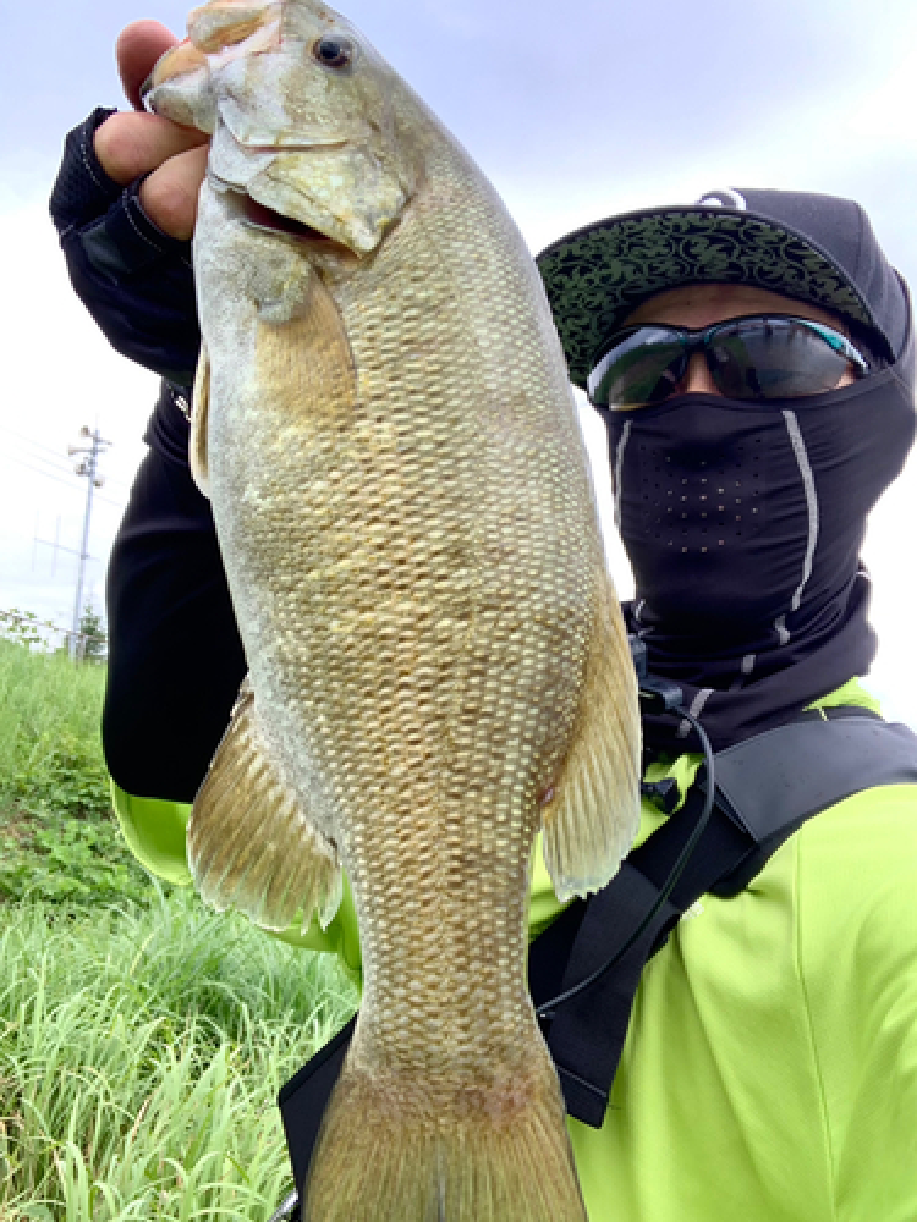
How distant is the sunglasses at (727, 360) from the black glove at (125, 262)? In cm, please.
Roughly 27.3 centimetres in a straight line.
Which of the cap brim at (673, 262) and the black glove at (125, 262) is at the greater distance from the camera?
The cap brim is the more distant one.
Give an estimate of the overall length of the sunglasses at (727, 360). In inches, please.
It's about 4.9 inches long.
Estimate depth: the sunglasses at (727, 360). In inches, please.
Estimated at 21.9 inches.
